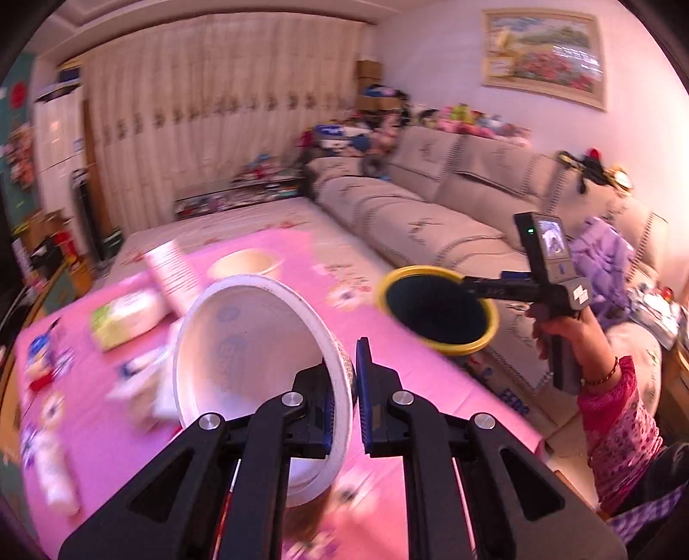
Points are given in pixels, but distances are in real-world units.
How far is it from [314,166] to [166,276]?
2.12 meters

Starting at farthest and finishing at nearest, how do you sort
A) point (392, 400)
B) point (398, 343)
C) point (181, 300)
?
point (398, 343) > point (181, 300) > point (392, 400)

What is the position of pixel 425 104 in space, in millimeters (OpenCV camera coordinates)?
(769, -1649, 1950)

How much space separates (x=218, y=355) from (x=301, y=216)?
206.8 centimetres

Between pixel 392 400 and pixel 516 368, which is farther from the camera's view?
pixel 516 368

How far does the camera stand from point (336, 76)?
2281mm

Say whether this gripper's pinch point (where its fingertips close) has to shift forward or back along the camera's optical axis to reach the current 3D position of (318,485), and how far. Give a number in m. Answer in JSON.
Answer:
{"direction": "back", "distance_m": 0.057}

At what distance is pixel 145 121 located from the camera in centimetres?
168.0

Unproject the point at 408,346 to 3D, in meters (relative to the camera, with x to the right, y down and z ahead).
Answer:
(0.083, 0.078, 0.317)

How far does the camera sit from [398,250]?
1.36 metres

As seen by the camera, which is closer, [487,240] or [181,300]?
[181,300]

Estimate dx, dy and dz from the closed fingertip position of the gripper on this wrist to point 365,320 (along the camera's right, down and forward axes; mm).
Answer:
(32, 15, 224)

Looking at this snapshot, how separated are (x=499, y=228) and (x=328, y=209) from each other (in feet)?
4.16

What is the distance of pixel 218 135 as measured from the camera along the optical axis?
2214 mm

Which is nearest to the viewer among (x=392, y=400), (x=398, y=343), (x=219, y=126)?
(x=392, y=400)

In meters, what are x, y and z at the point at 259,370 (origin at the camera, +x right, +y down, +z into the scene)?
(-0.043, 0.045, 0.128)

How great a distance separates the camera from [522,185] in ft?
3.92

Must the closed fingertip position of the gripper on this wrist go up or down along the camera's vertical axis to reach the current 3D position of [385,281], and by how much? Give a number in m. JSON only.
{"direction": "up", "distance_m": 0.039}

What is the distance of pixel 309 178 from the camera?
2323 millimetres

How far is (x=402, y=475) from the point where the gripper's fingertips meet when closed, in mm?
155

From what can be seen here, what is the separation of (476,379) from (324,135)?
2209mm

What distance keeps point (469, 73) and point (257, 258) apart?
2.28 meters

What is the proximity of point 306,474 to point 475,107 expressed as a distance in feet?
7.53

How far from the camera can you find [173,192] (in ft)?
7.42

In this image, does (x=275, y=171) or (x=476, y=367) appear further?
(x=275, y=171)

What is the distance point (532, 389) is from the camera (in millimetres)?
705

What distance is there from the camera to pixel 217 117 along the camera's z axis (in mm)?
2086
